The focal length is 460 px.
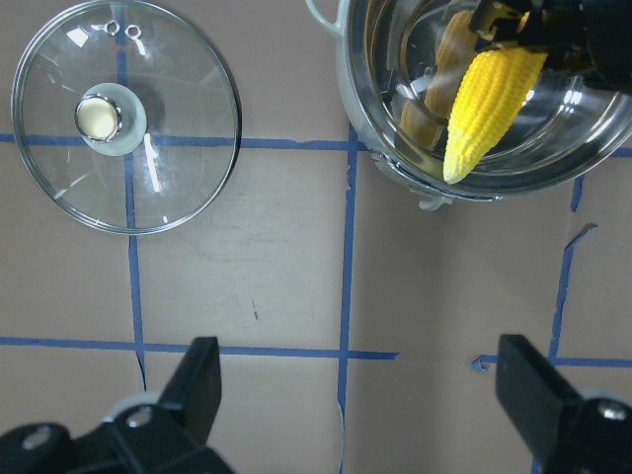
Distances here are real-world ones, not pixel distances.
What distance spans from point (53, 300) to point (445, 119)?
46.9cm

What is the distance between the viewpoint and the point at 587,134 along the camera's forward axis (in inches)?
14.15

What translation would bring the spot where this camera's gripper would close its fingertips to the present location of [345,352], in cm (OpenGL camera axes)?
(1.3, -9.5, -37.2)

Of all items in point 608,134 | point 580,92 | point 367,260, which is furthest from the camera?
point 367,260

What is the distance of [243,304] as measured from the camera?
52.2 cm

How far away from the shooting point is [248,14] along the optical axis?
1.496ft

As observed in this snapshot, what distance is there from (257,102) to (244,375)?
30.9 centimetres

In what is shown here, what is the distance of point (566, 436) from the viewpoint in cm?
9.7

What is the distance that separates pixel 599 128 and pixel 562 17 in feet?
0.522

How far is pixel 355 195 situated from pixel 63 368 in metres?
0.400

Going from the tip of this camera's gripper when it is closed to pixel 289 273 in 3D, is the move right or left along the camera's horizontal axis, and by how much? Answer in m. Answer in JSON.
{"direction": "left", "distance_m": 0.049}

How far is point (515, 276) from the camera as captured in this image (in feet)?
1.661

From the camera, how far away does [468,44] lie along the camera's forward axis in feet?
1.331

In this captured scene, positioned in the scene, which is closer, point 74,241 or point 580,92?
point 580,92

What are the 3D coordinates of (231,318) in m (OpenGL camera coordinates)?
(-0.105, -0.095, -0.526)

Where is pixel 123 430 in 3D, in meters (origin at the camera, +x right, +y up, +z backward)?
(-0.041, -0.040, -0.094)

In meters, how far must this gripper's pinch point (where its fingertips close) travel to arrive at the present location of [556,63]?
0.195

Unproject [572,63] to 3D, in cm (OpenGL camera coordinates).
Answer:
(13.0, 9.0, -24.1)

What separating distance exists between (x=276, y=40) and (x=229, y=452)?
47.6 cm

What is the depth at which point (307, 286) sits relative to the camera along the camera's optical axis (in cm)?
51.5

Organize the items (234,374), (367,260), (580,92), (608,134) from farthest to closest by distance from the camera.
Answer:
(234,374) → (367,260) → (580,92) → (608,134)

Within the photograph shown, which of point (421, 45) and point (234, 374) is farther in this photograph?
point (234, 374)

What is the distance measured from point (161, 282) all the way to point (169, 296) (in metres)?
0.018

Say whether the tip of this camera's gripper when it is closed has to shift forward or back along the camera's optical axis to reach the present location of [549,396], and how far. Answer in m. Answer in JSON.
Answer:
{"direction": "back", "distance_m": 0.050}

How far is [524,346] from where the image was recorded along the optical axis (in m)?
0.133

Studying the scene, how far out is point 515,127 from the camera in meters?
0.424

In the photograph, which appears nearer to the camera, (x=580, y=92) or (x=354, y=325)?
(x=580, y=92)
